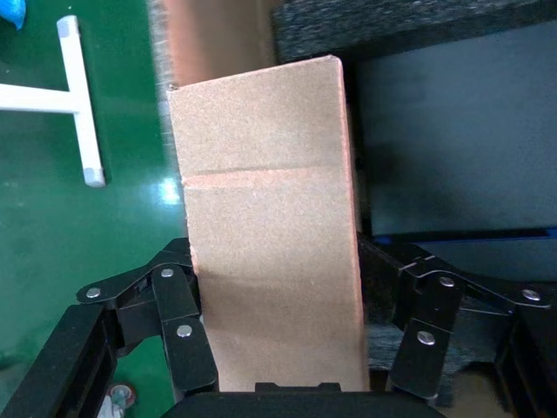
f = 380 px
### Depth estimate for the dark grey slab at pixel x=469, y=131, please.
roughly 34.6 cm

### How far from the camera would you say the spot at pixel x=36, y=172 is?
roughly 121.3 cm

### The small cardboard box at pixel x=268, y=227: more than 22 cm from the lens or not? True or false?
false

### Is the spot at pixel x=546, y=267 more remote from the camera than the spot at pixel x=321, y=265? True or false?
true

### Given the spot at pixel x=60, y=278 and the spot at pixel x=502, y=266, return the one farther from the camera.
the spot at pixel x=60, y=278

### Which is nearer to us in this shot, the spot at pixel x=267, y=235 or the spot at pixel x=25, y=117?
the spot at pixel x=267, y=235

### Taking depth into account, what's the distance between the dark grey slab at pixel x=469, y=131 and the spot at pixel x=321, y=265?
roughly 28.6 cm

